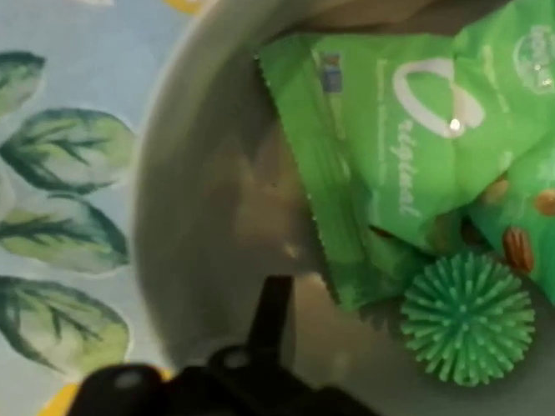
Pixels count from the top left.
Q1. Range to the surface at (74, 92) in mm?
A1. ~184 millimeters

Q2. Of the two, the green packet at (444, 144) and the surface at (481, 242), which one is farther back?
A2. the surface at (481, 242)

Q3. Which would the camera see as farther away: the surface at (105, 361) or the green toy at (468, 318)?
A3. the surface at (105, 361)

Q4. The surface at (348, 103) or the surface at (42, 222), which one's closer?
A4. the surface at (348, 103)

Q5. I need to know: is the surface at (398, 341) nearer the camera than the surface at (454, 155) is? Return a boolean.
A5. false

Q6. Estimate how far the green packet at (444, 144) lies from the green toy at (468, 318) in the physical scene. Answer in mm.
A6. ~50 millimeters

